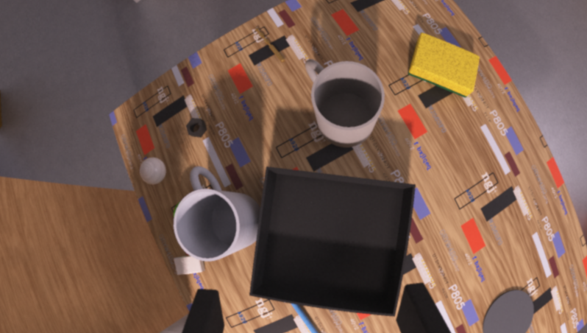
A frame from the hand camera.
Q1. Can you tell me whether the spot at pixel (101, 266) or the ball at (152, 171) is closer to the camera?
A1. the ball at (152, 171)

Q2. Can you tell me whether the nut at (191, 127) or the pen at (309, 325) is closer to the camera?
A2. the pen

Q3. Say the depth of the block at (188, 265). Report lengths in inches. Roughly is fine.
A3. Maybe 16 in.

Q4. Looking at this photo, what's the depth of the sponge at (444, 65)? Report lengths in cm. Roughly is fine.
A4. Looks like 38 cm.

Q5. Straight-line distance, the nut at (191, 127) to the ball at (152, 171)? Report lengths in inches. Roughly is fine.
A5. Best guess: 3 in.

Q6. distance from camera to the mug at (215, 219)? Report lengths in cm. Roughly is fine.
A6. About 42 cm from the camera.

